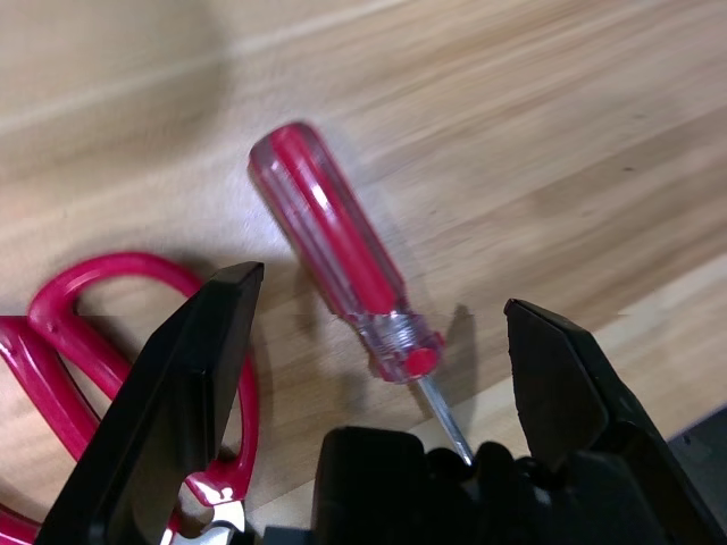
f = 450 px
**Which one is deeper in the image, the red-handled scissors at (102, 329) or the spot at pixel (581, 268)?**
The spot at pixel (581, 268) is farther.

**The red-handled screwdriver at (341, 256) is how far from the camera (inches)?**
I'd say 5.0 in.

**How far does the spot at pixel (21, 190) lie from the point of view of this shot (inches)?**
The depth is 5.2 in.

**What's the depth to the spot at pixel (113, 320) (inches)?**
5.3 in.

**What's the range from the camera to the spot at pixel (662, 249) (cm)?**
Somewhere near 17.2 cm.

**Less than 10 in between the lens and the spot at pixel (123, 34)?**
yep

